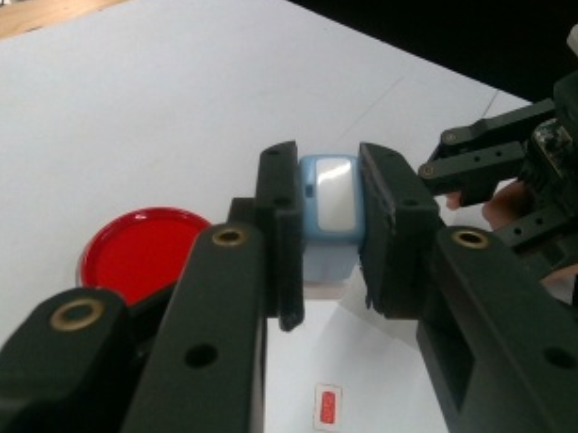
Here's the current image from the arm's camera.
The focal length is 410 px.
Could you check if point (450, 317) is closer to the camera than 0.13 m? Write 1 for yes and 0 for no.
Answer: 1
For point (509, 132) and point (390, 221), which is farther from the camera?
Answer: The more distant is point (509, 132).
Estimate the camera's range to point (383, 396).
Answer: Its depth is about 0.205 m.
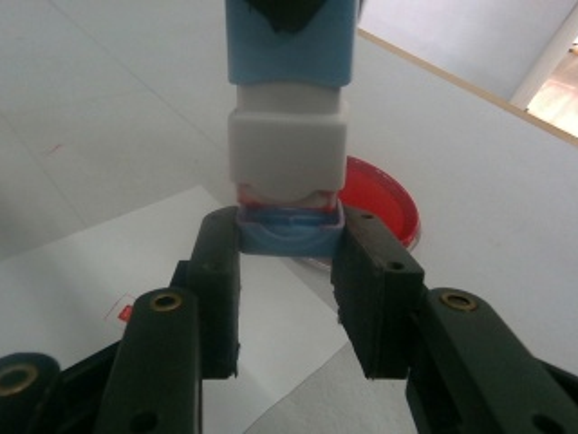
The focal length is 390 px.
Could you check if point (490, 216) is closer to the camera than 0.1 m? Write 1 for yes and 0 for no.
Answer: 0
For point (134, 158) and point (423, 349), which is farther from the camera?
Answer: The more distant is point (134, 158).
Estimate the camera's range to point (486, 160).
Answer: Its depth is about 0.307 m.
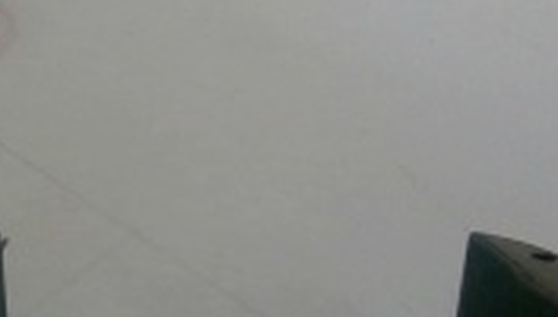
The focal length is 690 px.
Could you check if point (26, 52) is closer to the camera than 0.5 m? Write 1 for yes and 0 for no.
Answer: 1
For point (191, 264) and point (508, 134), which is farther from the camera?
Answer: The more distant is point (508, 134).
Estimate the camera's range to point (58, 293).
Answer: Its depth is about 0.175 m.
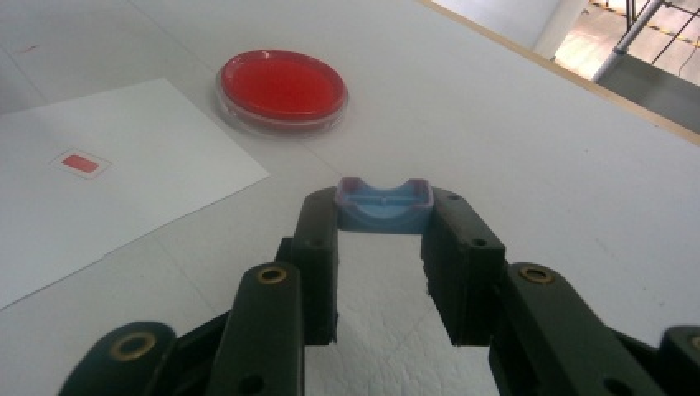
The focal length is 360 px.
Could you check if point (545, 306) is closer to the camera than 0.1 m? Write 1 for yes and 0 for no.
Answer: 1
For point (35, 292) and point (572, 170), which is farther from the camera?
Answer: The more distant is point (572, 170).
Estimate the camera's range to point (413, 155).
Answer: Its depth is about 0.220 m.
